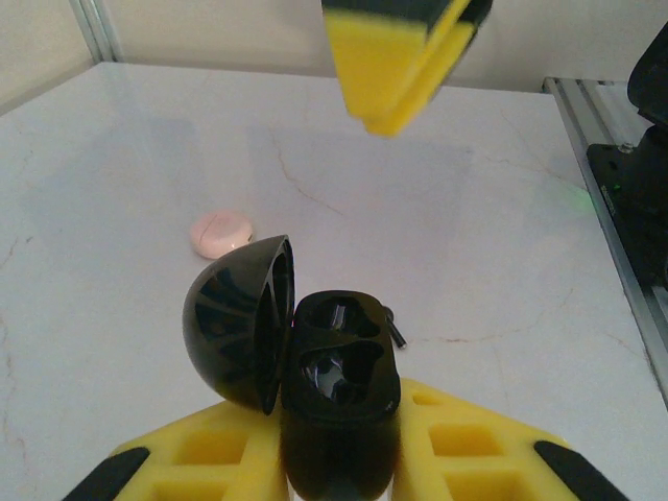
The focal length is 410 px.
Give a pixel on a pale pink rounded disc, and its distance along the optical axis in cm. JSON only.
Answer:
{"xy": [220, 232], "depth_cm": 32.2}

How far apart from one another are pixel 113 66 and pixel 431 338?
2.215ft

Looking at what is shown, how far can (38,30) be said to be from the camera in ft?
1.965

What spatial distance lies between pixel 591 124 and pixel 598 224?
7.93 inches

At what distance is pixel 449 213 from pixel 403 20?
0.253 metres

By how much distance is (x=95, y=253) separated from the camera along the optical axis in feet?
1.102

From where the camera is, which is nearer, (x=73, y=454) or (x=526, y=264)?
(x=73, y=454)

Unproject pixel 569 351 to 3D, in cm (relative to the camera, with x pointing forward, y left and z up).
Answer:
(26.1, -15.0, -6.5)

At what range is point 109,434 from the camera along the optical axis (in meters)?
0.226

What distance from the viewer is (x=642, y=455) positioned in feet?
0.702

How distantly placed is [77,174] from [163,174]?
91mm

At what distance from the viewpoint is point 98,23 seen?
0.675 meters

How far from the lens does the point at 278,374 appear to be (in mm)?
74

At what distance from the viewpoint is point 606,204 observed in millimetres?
374

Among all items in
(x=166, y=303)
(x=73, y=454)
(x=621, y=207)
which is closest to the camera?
(x=73, y=454)

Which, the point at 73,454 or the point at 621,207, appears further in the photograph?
the point at 621,207

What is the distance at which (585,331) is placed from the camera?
0.271 meters

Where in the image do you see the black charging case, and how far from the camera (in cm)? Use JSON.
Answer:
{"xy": [339, 360], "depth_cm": 7.9}

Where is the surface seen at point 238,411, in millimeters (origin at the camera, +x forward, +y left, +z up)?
(73, 17, -29)
